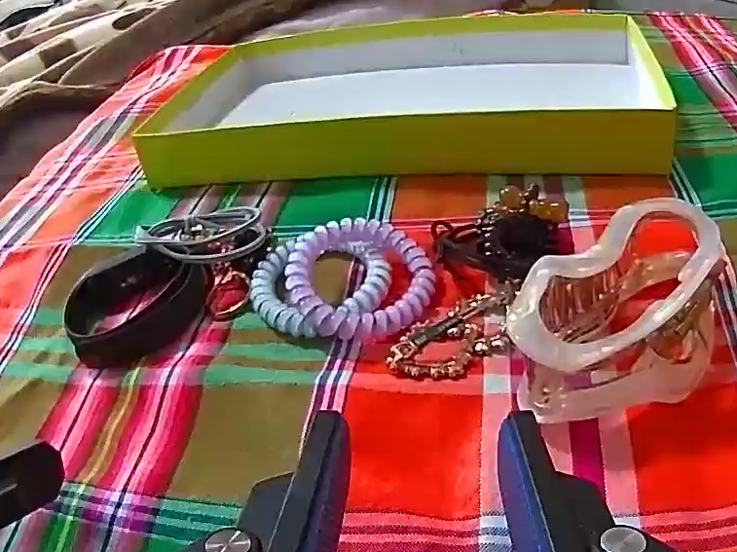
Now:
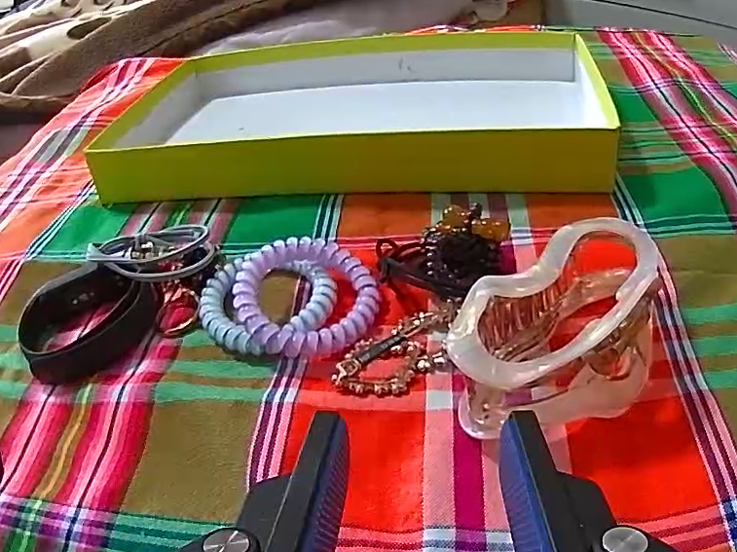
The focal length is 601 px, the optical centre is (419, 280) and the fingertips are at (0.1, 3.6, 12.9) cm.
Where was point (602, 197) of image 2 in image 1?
[659, 179]
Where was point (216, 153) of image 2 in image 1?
[268, 135]
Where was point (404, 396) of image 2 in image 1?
[461, 379]
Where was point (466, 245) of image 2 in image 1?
[524, 227]
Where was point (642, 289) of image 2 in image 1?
[704, 270]
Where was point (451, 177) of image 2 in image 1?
[507, 159]
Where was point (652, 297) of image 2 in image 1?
[715, 280]
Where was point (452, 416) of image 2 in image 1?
[510, 400]
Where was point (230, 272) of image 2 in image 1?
[282, 253]
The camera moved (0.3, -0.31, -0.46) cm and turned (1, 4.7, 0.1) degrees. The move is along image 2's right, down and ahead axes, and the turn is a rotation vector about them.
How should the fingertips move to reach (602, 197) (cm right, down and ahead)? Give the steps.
Match in image 1: (659, 179)
Lens distortion: too large to triangulate
Depth ~ 26.9 cm
Right of the camera ~ 8.5 cm
Down from the camera ~ -3.9 cm
From the fingertips = (right, down, depth) - fingertips = (8.5, -3.9, 26.9) - (0.1, 3.6, 12.9) = (8.4, -7.5, 14.0) cm
Would closing now pinch that exact spot? no
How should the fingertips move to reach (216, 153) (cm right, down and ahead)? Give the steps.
Match in image 1: (268, 135)
Lens distortion: too large to triangulate
Depth ~ 27.5 cm
Right of the camera ~ -9.8 cm
Down from the camera ~ -6.1 cm
From the fingertips = (right, down, depth) - fingertips = (-9.8, -6.1, 27.5) - (0.1, 3.6, 12.9) = (-9.9, -9.7, 14.6) cm
Would closing now pinch that exact spot? no
